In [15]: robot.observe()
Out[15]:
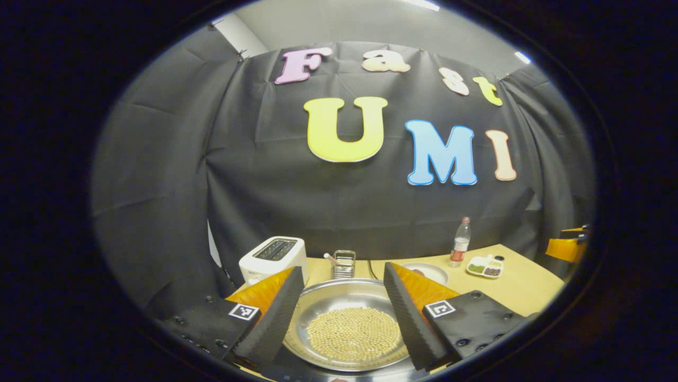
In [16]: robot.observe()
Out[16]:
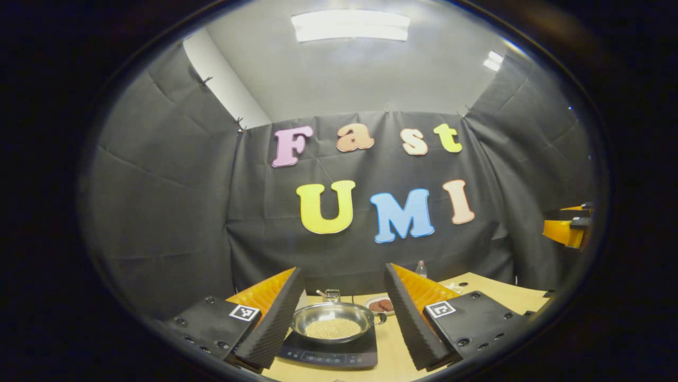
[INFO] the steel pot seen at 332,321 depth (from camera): 19.2 in
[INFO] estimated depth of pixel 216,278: 25.9 in
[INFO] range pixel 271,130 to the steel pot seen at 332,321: 60.0 in
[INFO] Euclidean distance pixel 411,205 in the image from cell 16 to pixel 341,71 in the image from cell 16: 94.5 in
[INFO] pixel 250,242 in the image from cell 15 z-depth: 26.8 in
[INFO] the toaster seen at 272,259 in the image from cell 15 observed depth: 15.6 in
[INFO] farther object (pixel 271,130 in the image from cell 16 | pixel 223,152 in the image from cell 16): Pixel 271,130 in the image from cell 16
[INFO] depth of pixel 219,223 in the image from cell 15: 25.7 in
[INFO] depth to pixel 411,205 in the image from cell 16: 37.7 in
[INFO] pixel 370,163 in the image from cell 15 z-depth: 25.4 in
